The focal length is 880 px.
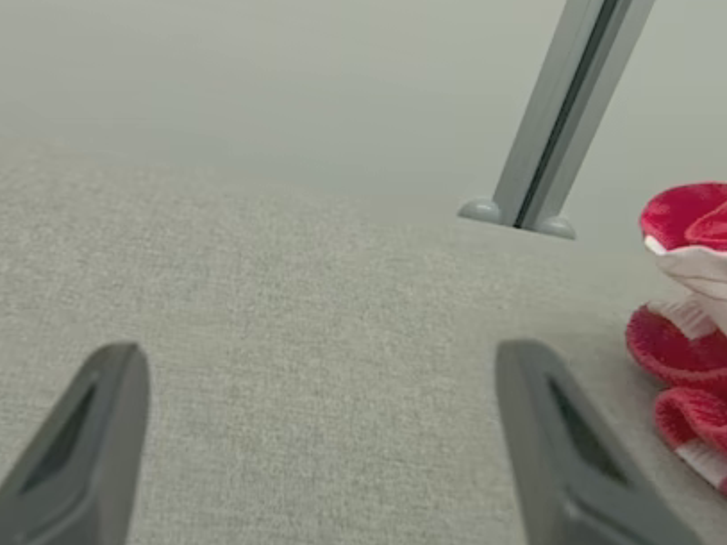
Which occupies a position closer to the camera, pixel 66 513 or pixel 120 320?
pixel 66 513

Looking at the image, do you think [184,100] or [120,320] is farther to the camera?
[184,100]

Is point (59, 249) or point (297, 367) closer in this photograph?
point (297, 367)

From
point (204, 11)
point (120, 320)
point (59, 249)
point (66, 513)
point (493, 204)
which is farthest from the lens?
point (493, 204)

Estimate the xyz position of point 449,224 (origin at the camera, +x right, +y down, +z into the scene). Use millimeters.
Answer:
(45, -25, 460)

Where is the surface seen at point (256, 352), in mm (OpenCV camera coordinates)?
(-37, 28, 302)

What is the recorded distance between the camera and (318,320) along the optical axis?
1.085 feet

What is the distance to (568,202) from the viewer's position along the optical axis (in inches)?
31.91

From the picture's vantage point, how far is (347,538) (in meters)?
0.242

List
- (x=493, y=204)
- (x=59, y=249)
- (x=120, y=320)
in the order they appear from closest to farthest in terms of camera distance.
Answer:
(x=120, y=320)
(x=59, y=249)
(x=493, y=204)

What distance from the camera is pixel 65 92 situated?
73.3cm

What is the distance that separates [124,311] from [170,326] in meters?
0.017

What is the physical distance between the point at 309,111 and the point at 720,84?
13.82 inches

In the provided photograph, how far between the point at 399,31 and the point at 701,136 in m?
0.285

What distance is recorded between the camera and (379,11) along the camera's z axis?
715 mm

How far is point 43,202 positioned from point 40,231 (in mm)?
29

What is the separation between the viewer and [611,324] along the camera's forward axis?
39.1cm

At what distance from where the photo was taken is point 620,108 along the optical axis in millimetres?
767

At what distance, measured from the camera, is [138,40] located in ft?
2.345

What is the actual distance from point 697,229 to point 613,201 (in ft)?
1.747

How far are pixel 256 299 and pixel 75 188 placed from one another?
109 millimetres

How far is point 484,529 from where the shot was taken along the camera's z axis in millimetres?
257

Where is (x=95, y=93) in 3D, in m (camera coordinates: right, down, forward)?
(-0.224, -0.150, 0.735)
